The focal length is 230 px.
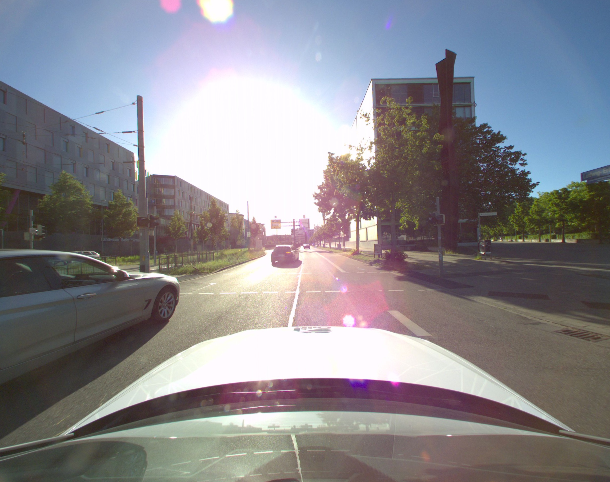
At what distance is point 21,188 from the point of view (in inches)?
1476

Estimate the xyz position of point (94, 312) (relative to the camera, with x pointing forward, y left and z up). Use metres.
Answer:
(3.12, 2.94, -0.98)

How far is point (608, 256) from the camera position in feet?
44.1

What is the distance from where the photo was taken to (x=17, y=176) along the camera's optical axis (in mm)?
37073

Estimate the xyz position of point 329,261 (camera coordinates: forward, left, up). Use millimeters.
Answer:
(19192, -1673, -1836)

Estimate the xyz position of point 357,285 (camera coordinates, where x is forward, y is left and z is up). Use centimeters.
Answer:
(860, -181, -169)

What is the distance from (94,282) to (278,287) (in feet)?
17.8

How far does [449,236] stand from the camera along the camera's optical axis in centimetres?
2110

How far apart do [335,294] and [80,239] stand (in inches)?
2481

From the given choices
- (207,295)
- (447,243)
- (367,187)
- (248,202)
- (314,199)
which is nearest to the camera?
(207,295)

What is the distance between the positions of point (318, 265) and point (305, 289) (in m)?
8.64

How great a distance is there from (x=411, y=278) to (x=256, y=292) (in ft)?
22.3

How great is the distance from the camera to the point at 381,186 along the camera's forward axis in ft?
50.6

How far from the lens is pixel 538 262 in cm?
1265

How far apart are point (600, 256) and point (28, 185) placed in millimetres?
70128

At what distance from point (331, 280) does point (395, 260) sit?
697cm

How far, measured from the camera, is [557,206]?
3338 cm

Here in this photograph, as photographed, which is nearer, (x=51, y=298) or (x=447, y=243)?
(x=51, y=298)

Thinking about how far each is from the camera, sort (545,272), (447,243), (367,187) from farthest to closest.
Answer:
(447,243), (367,187), (545,272)

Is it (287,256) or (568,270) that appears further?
(287,256)

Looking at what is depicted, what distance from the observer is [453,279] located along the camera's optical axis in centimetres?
911

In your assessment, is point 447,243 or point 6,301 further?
point 447,243

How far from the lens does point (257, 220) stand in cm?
4667
